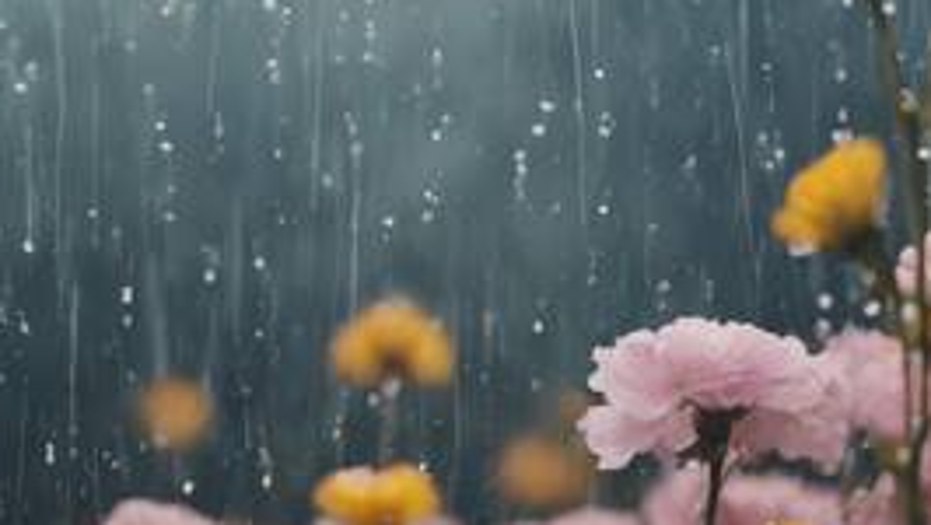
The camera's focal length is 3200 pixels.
The pink carnation at pixel (x=712, y=383) — depth? Answer in a sentence. The camera sees the pink carnation at pixel (x=712, y=383) at a depth of 841 mm.
Find the depth of the spot at pixel (x=736, y=358). Answer in a sentence. The picture puts the spot at pixel (x=736, y=358) at a depth of 843 mm.
Estimate, in the real 3D scene, the distance from the spot at pixel (x=771, y=442) to the pink carnation at pixel (x=712, y=383). Answer in a sentence. The distance of the spot at pixel (x=771, y=442) from the pink carnation at pixel (x=712, y=383) is about 35 mm.
Find the distance between the spot at pixel (x=841, y=400) and the camera. Answer in a sentence. Measured from the camera, the spot at pixel (x=841, y=400) is 846 mm away.
If I'm looking through this camera, how far away is the spot at pixel (x=705, y=376)? Answer in a sentence. By my estimate, the spot at pixel (x=705, y=376) is 843 mm from the camera.
Length of the straight line joining the spot at pixel (x=841, y=400) and the spot at pixel (x=705, y=376)? Answer in a sentence. The direct distance between the spot at pixel (x=841, y=400) and the spot at pixel (x=705, y=376) works out to 37 mm.
How far is the spot at pixel (x=771, y=442) from where the picture was taken? Answer in a sentence. The z-distance from the camera to the spot at pixel (x=771, y=442) is 865 mm.
